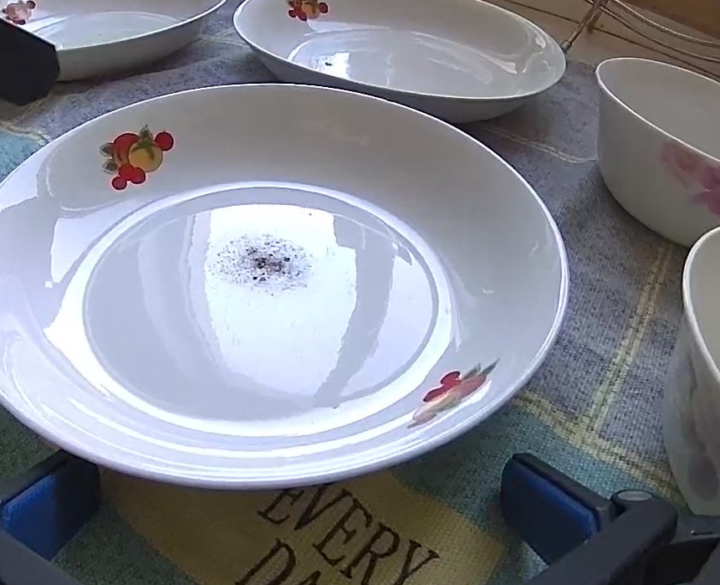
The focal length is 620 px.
Camera distance of the surface at [677, 364]?

Roughly 5.5 inches.

Quick check: how far is the surface at [532, 495] from the surface at [652, 196]?

Roughly 6.1 inches.

How far off is the surface at [518, 476] from the surface at [450, 92]?

Roughly 9.7 inches.

Distance of the surface at [532, 495] from the lens?

Roughly 4.5 inches.

Which is at a greater distance from the camera, the surface at [450, 92] or the surface at [467, 100]?

The surface at [450, 92].

Guess how far the surface at [376, 205] is from the lens.

Roughly 8.8 inches.

